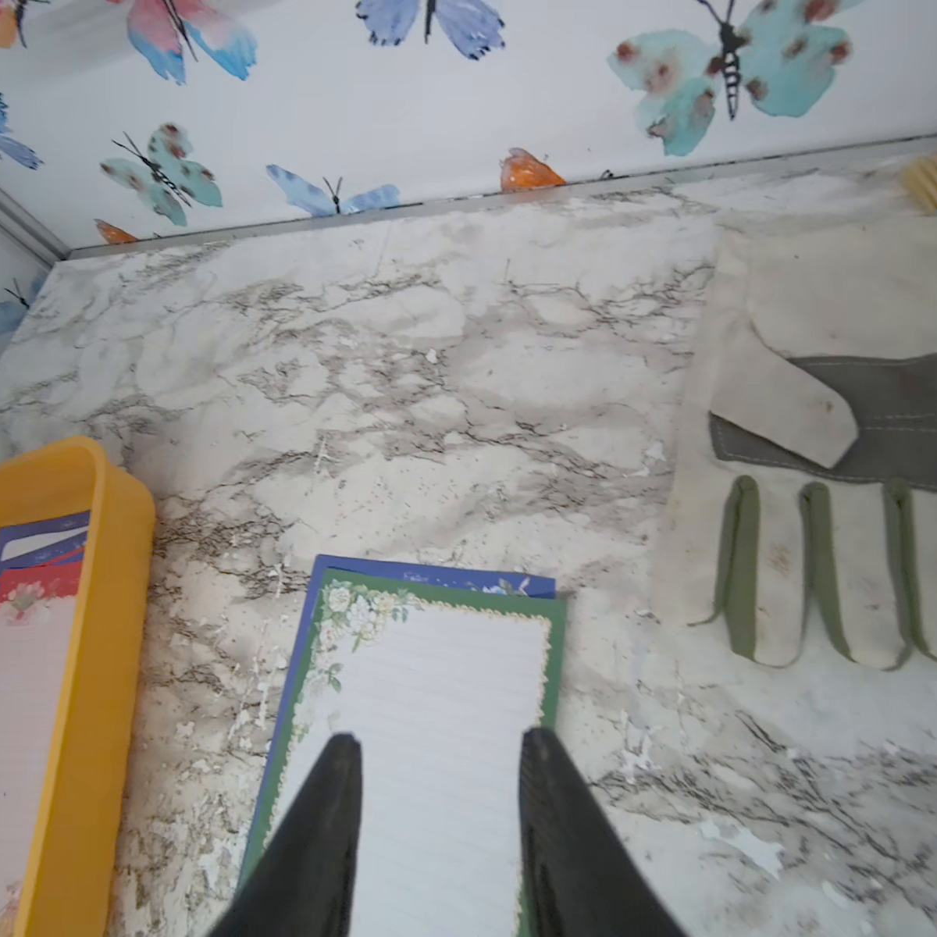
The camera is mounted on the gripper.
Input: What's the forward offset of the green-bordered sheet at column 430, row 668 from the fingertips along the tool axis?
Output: Approx. 17.2 cm.
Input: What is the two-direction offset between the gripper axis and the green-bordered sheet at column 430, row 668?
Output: Right by 0.1 cm and down by 15.8 cm.
